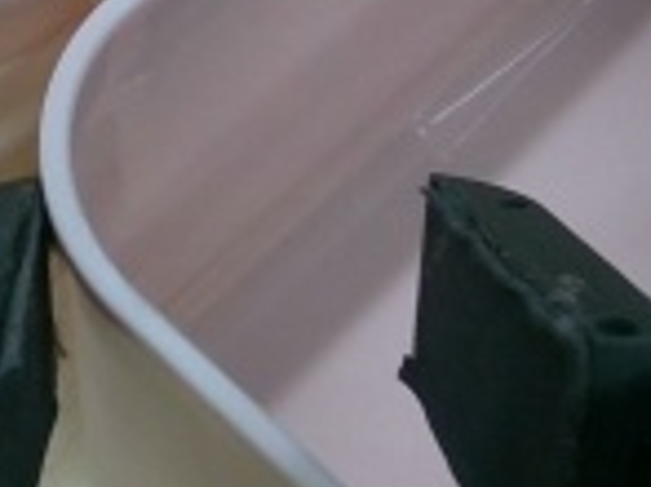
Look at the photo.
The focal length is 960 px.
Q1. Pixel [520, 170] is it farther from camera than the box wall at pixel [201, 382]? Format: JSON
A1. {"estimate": true}

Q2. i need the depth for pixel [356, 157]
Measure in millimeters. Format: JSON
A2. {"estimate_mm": 243}

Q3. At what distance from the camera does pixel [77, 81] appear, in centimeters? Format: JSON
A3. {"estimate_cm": 8.7}

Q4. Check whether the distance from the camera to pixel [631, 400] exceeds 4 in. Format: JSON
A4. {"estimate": false}

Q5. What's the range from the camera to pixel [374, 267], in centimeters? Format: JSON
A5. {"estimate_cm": 23.5}

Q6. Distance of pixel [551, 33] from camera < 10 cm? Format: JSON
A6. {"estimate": false}

